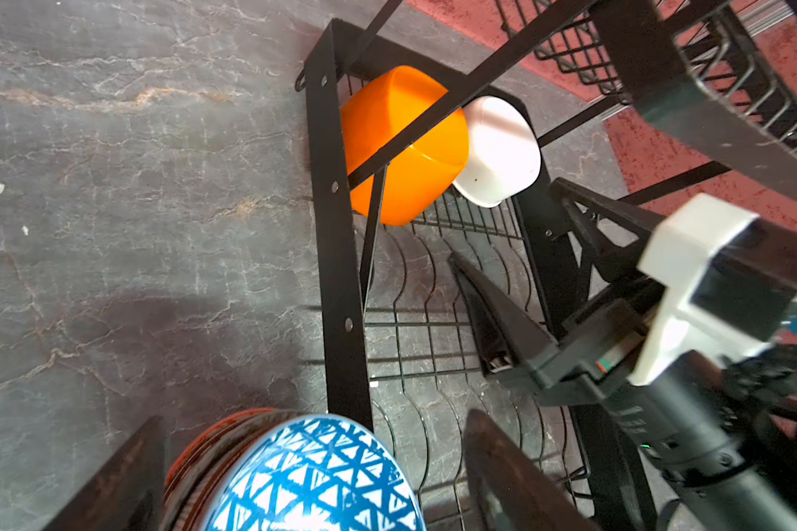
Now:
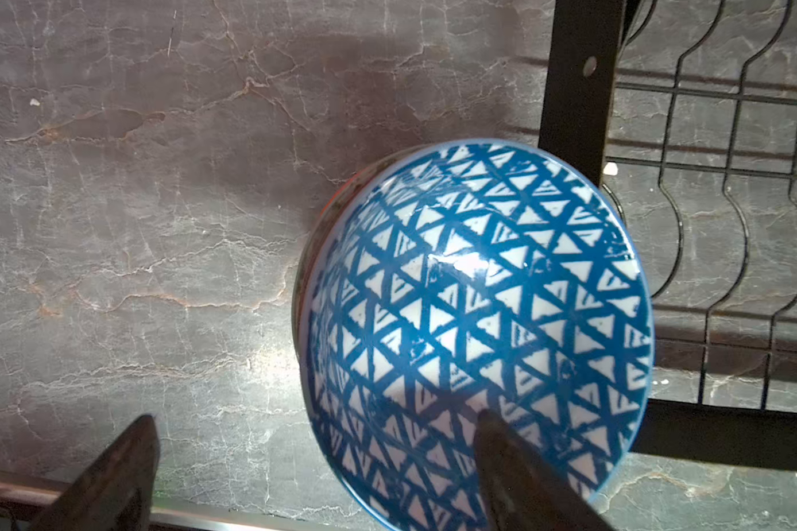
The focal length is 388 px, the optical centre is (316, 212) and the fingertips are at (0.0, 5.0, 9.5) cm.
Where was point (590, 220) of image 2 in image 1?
[374, 457]
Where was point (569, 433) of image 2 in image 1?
out of view
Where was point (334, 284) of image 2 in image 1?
out of view
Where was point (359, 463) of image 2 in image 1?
out of view
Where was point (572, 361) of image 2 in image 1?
out of view
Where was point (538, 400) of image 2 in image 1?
out of view
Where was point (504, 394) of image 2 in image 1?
out of view
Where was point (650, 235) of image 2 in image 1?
[407, 429]
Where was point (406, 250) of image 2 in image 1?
[243, 522]
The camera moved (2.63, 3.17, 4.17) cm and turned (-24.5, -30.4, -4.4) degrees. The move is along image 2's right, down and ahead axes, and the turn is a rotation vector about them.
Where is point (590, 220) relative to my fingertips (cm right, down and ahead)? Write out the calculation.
Same point in image 1: (374, 457)
Lens distortion: small, but non-square pixels can throw off triangulation
Estimated depth: about 13.0 cm
Right of the camera = (x - centre x) * depth / focal length = (590 - 316) * 13.0 / 388 = 9.2 cm
Down from the camera = (y - centre y) * depth / focal length = (220 - 212) * 13.0 / 388 = 0.3 cm
Offset = (right, down, depth) - fingertips = (9.2, 0.3, 13.0) - (0.0, 5.0, 9.5) = (9.2, -4.7, 3.5) cm
Between the fingers? no
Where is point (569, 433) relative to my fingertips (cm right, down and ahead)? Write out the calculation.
Same point in image 1: out of view, so can't triangulate
Estimated depth: about 13.5 cm
Right of the camera: about 8.9 cm
Down from the camera: about 7.2 cm
Offset = (right, down, depth) - fingertips = (8.9, 7.2, 13.5) - (0.0, 5.0, 9.5) = (8.9, 2.2, 4.0) cm
Between the fingers? no
